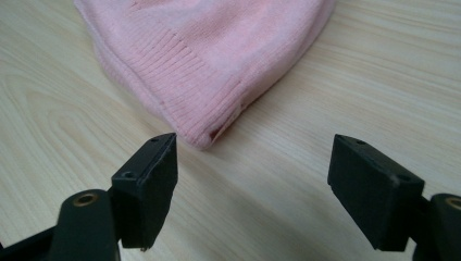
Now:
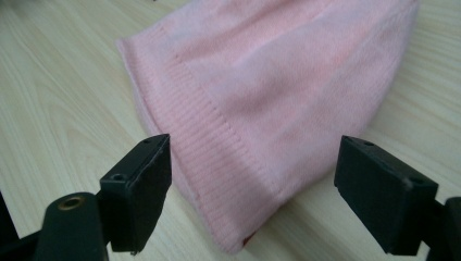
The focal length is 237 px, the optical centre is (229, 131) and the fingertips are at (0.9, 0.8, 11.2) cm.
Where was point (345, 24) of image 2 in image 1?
out of view
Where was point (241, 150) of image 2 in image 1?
[203, 68]
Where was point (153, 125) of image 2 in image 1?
[116, 58]
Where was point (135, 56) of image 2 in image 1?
[95, 12]
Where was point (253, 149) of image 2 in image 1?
[214, 65]
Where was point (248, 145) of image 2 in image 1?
[209, 63]
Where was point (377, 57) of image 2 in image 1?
out of view
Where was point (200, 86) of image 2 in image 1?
[159, 20]
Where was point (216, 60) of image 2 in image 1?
[175, 5]
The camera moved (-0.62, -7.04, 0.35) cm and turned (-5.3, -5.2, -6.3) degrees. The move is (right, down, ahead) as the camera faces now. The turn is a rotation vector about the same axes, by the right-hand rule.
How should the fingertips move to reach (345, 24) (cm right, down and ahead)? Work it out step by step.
Same point in image 1: out of view, so can't triangulate
Depth by eye ≈ 16.1 cm
Right of the camera = (x - centre x) · depth / focal length = (345 - 229) · 16.1 / 237 = 7.9 cm
Down from the camera = (y - centre y) · depth / focal length = (24 - 131) · 16.1 / 237 = -7.3 cm
From the fingertips = (right, down, depth) - fingertips = (7.9, -7.3, 16.1) - (0.9, 0.8, 11.2) = (7.0, -8.1, 4.9) cm
Between the fingers? no
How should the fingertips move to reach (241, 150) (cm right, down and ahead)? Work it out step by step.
Same point in image 1: (203, 68)
Lens distortion: small
Without the rotation = (203, 68) rotated by (5.3, 5.2, 6.3) degrees = (233, 43)
Shift in y = 43 - 150 = -107 px
Pixels from centre = 43 - 131 = -88 px
Depth = (focal length · move down - pixels from centre · move ahead) / shift = (237 · (-7.04) - (-88) · 0.35) / (-107) = (-1668.48 - (-30.8)) / (-107) = -1637.68 / (-107) = 15.3 cm
Right of the camera = (x - centre x) · depth / focal length = (241 - 229) · 15.3 / 237 = 0.8 cm
Down from the camera = (y - centre y) · depth / focal length = (150 - 131) · 15.3 / 237 = 1.2 cm
From the fingertips = (right, down, depth) - fingertips = (0.8, 1.2, 15.3) - (0.9, 0.8, 11.2) = (-0.1, 0.4, 4.1) cm
Between the fingers? no
